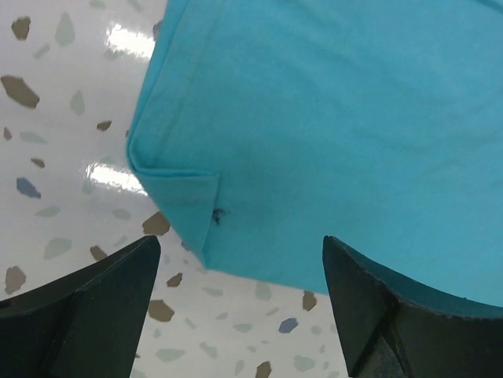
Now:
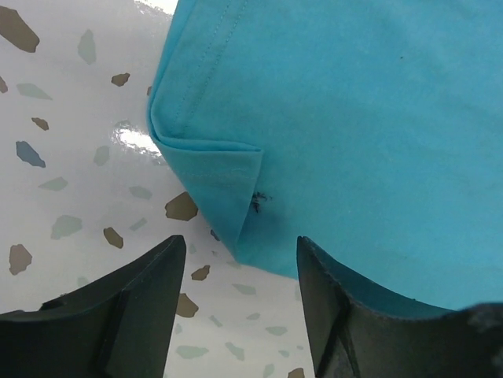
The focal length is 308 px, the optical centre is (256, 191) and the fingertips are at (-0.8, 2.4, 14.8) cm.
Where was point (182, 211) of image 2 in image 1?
[157, 227]
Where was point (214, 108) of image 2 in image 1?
[179, 144]
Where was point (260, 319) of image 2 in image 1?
[228, 318]
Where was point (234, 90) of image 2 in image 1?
[193, 131]
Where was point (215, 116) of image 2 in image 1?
[179, 150]
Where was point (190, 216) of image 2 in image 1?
[163, 231]
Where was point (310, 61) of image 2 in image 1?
[249, 107]
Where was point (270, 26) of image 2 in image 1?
[218, 83]
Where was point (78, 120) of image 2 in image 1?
[69, 158]
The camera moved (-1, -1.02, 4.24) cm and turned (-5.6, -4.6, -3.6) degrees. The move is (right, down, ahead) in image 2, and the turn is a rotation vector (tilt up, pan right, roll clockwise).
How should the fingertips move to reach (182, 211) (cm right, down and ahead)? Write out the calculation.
Match in image 1: (157, 227)
Lens distortion: small
With the camera's turn undone = (157, 227) rotated by (5.6, 4.6, 3.6) degrees = (183, 191)
Parallax in y = 191 − 211 = -20 px
Pixels from centre = 191 − 191 = 0 px
Depth = (focal length × move down − pixels from centre × move ahead) ÷ parallax = (308 × (-1.02) − 0 × 4.24) ÷ (-20) = (-314.16 − 0) ÷ (-20) = -314.16 ÷ (-20) = 15.7 cm
Right of the camera = (x − centre x) × depth ÷ focal length = (182 − 256) × 15.7 ÷ 308 = -3.8 cm
Down from the camera = (y − centre y) × depth ÷ focal length = (211 − 191) × 15.7 ÷ 308 = 1.0 cm
Offset = (right, down, depth) − fingertips = (-3.8, 1.0, 15.7) − (-0.8, 2.4, 14.8) = (-3.0, -1.4, 0.9) cm
Would closing now pinch that exact spot? no
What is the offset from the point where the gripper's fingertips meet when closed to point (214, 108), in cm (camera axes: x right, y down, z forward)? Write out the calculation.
Match in image 1: (179, 144)
Lens distortion: small
With the camera's turn undone = (179, 144) rotated by (5.6, 4.6, 3.6) degrees = (208, 110)
Parallax in x = 208 − 214 = -6 px, too small to triangulate
Estimated depth ≈ 14.6 cm
Right of the camera = (x − centre x) × depth ÷ focal length = (214 − 256) × 14.6 ÷ 308 = -2.0 cm
Down from the camera = (y − centre y) × depth ÷ focal length = (108 − 191) × 14.6 ÷ 308 = -3.9 cm
Offset = (right, down, depth) − fingertips = (-2.0, -3.9, 14.6) − (-0.8, 2.4, 14.8) = (-1.2, -6.3, -0.2) cm
Would closing now pinch that exact spot? no
